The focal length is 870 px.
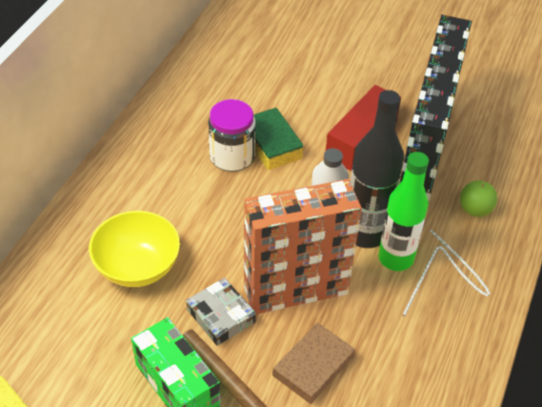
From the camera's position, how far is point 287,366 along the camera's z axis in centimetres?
126.8

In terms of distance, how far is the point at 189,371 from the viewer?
1.201 metres

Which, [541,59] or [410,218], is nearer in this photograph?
[410,218]

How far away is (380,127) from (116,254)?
18.63 inches

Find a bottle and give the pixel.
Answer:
(377, 170)

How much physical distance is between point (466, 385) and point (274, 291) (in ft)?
1.044

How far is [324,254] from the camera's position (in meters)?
1.285

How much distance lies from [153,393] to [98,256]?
9.76 inches

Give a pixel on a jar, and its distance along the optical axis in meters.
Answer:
(231,135), 1.482 meters

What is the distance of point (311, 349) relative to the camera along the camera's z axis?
4.227 feet

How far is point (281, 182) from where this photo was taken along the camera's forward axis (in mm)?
1538

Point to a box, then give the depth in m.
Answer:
[221, 311], 1.323 m

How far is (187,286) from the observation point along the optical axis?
4.550ft

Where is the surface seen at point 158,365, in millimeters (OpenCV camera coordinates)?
(-155, 223, 1206)

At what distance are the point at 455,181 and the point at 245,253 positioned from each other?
1.485ft

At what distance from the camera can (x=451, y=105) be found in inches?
54.52

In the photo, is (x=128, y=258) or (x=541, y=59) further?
(x=541, y=59)

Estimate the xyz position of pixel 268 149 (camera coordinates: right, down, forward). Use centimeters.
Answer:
(-0.5, -9.5, 154.0)

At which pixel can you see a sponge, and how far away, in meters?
(275, 139), 1.556 meters

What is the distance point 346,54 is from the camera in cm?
177.2
